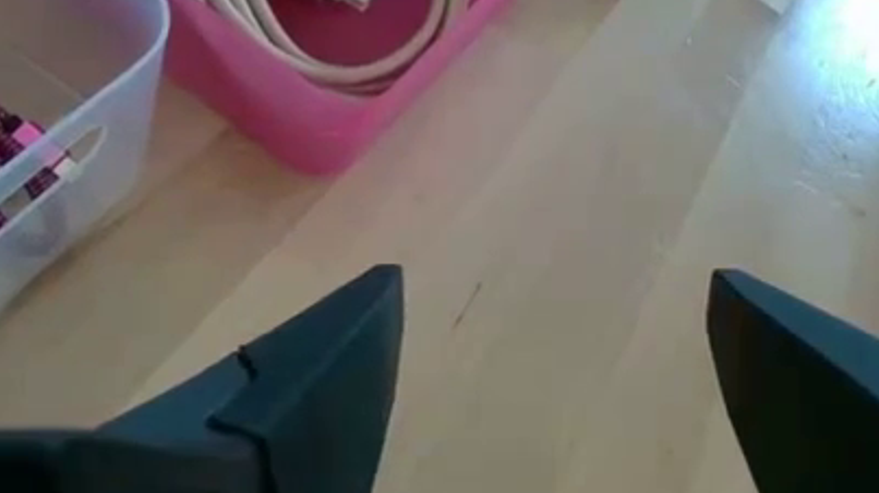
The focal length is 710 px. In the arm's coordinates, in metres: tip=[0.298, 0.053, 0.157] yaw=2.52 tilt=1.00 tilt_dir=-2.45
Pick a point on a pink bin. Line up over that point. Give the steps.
Pink bin: pixel (315, 125)
Spot straight below the gripper: (340, 490)
Offset right in the image ≈ -0.032 m
Offset up in the image ≈ 0.111 m
Image right, in the arm's axes = (cos(yaw), sin(yaw)) = (cos(2.52), sin(2.52)) = (-0.813, 0.582)
Image up, in the arm's axes = (-sin(yaw), cos(yaw)) = (-0.582, -0.813)
Move = offset right * image right + offset up * image up = -0.032 * (-0.813, 0.582) + 0.111 * (-0.582, -0.813) = (-0.039, -0.109) m
Goal = tip + move = (0.298, 0.053) + (-0.039, -0.109) = (0.259, -0.056) m
Length of the move = sqrt((-0.039)^2 + (-0.109)^2) = 0.116 m
Lined up before moving (within 0.02 m)? 0.116 >= 0.02, so no
